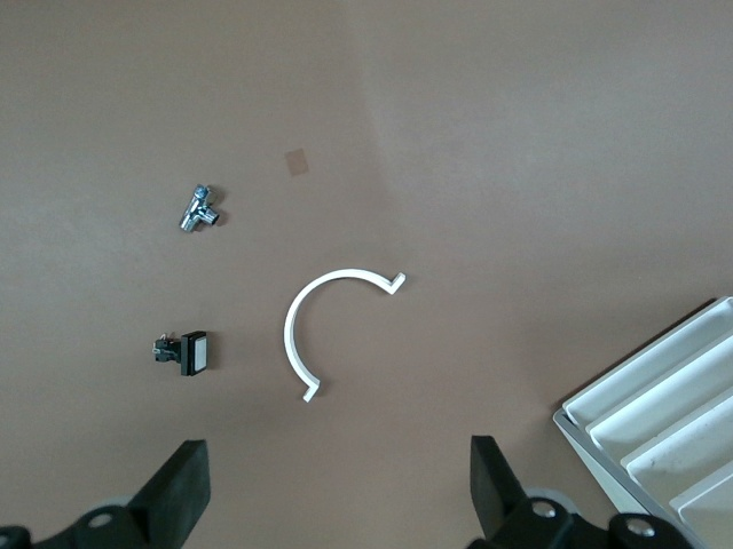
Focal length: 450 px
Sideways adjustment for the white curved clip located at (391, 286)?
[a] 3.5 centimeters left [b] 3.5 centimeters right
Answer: b
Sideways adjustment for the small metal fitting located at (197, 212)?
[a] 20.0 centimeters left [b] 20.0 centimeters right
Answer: a
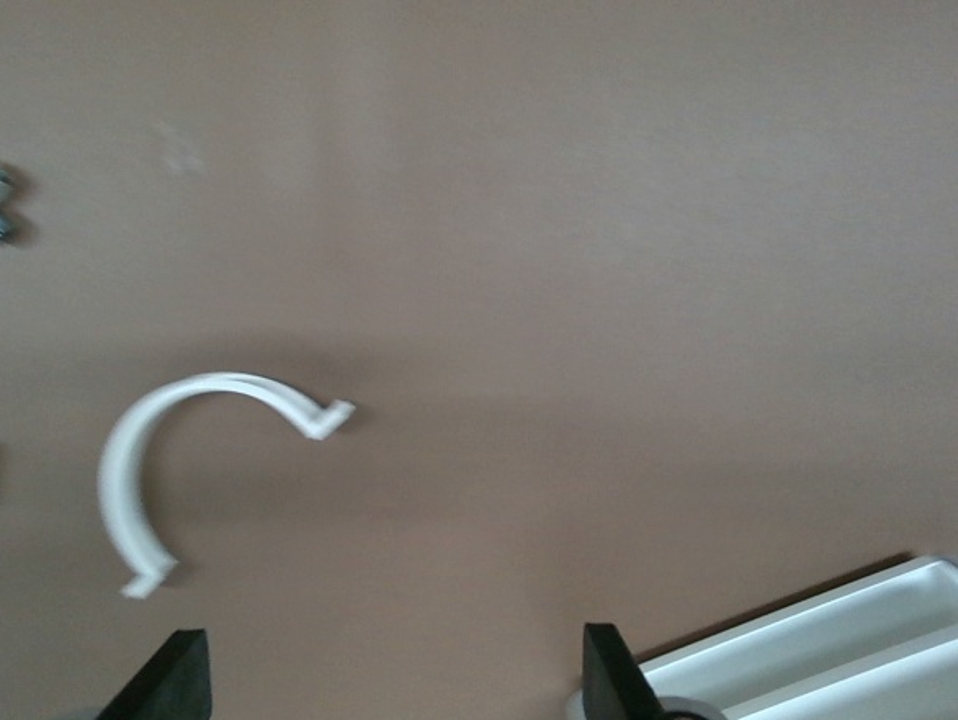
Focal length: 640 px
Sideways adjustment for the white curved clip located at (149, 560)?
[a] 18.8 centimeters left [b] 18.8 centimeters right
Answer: a
